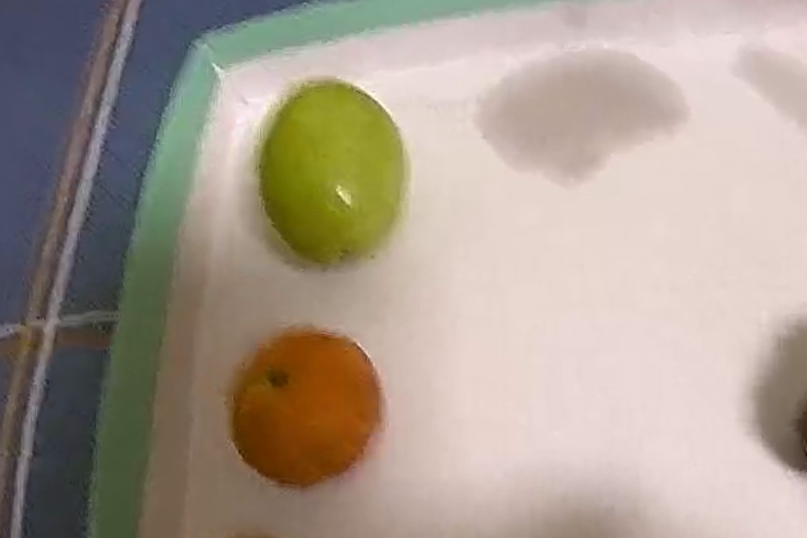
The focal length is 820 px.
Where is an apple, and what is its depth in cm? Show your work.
Pixel: (332, 168)
Endpoints: (259, 172), (407, 172)
Size in the image = 407 - 259 = 148 px
Physical size ≈ 3.7 cm
Distance = focal length × physical size / size in the image = 820 × 3.7 / 148 = 20.5 cm
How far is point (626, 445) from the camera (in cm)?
18.3
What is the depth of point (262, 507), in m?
0.193
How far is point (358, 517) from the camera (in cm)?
18.7
